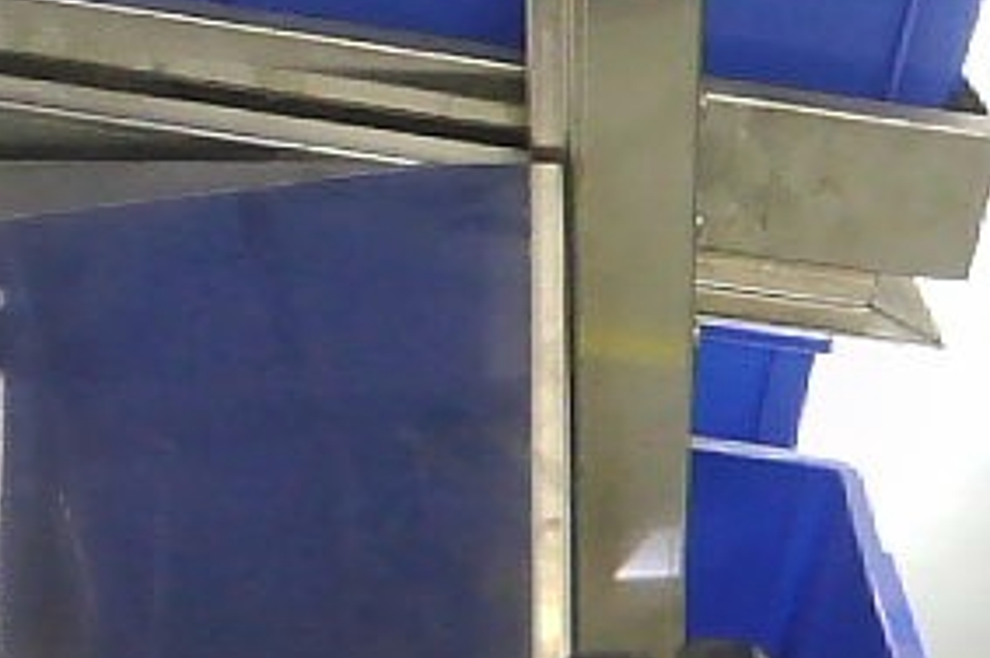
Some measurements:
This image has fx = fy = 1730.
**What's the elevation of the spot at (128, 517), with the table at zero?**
around 0.0cm

